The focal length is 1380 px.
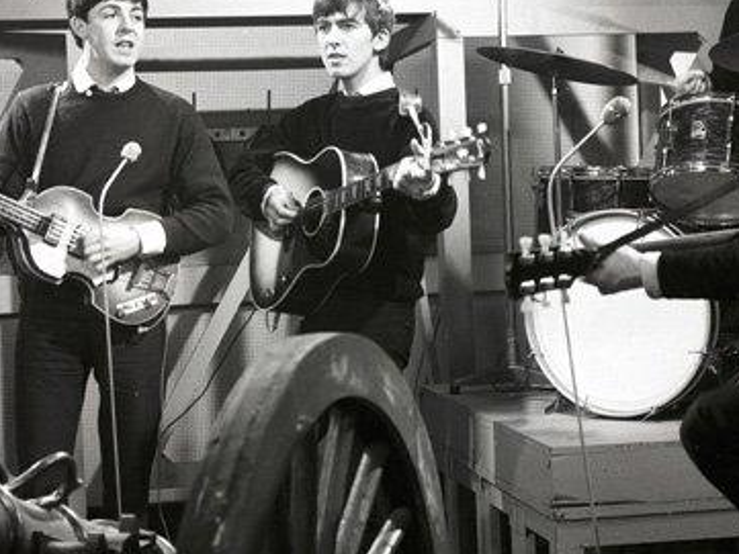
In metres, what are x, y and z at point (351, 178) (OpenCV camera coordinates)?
(-0.06, -0.33, 4.64)

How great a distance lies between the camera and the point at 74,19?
478 cm

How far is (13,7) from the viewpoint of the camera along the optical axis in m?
5.44

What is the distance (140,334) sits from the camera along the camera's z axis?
15.5 ft

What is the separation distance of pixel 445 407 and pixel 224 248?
1827 mm

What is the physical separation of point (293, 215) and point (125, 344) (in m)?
0.73

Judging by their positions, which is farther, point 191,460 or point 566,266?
point 191,460

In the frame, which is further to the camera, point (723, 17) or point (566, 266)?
point (723, 17)

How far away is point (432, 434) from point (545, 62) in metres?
1.59

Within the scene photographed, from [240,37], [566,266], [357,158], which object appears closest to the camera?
[566,266]

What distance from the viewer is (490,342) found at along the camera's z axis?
23.3 ft

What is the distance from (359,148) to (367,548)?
2.58 meters

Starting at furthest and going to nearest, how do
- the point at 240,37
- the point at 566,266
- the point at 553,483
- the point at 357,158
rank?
the point at 240,37 > the point at 357,158 > the point at 553,483 > the point at 566,266

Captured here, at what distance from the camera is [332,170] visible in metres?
4.72

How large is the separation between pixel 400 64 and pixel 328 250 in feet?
8.16

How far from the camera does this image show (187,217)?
479 centimetres

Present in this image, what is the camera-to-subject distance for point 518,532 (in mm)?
4304

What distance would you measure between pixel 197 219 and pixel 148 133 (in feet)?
1.13

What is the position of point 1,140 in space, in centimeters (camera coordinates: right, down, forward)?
(-129, -48, 485)

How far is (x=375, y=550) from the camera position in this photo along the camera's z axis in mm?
2127

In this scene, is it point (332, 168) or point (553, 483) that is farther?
point (332, 168)

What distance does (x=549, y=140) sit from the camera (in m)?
7.21

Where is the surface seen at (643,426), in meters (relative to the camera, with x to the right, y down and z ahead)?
(0.86, 0.47, 4.33)
